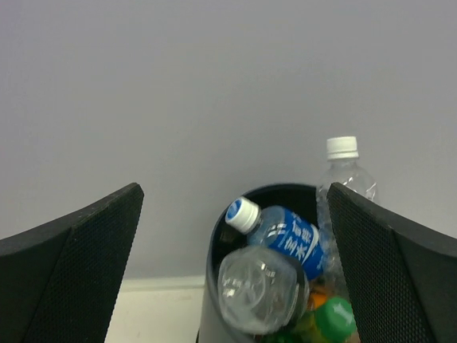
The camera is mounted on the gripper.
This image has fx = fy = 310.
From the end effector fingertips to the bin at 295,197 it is 28.2cm.
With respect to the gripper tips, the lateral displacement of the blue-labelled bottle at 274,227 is 3.4cm to the right.
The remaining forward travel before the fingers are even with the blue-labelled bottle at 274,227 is 6.8cm.
